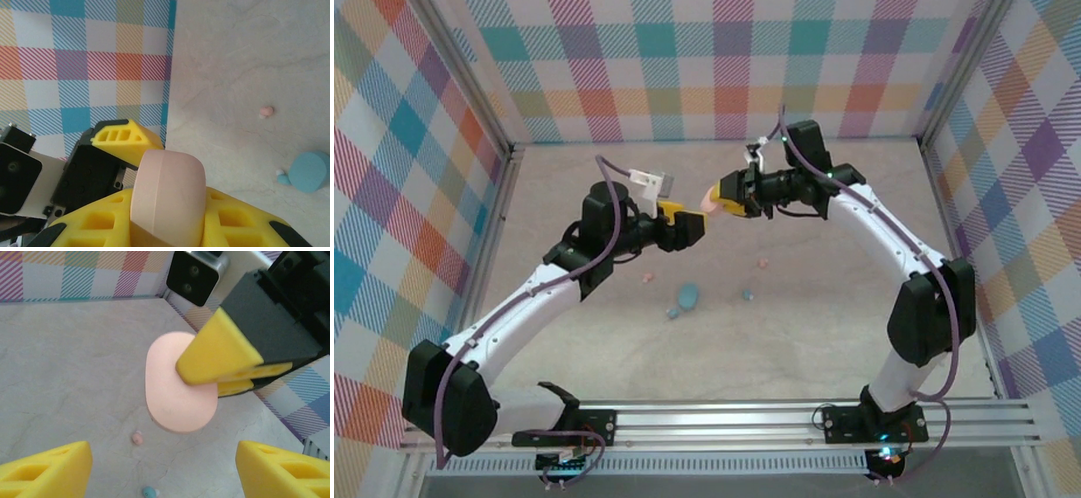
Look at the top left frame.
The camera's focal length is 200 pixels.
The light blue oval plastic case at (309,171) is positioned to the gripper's right.
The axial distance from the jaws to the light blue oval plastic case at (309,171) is 14 centimeters.
